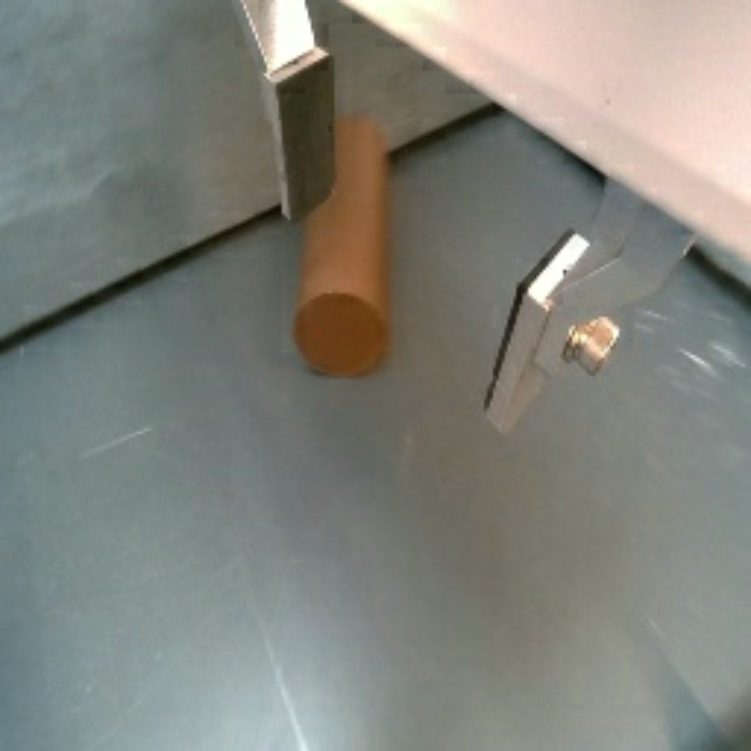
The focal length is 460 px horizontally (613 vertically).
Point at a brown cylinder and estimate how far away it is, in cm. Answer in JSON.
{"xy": [341, 312], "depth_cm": 18.6}
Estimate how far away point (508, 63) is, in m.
0.07
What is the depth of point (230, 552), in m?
0.17
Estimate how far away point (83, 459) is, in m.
0.19
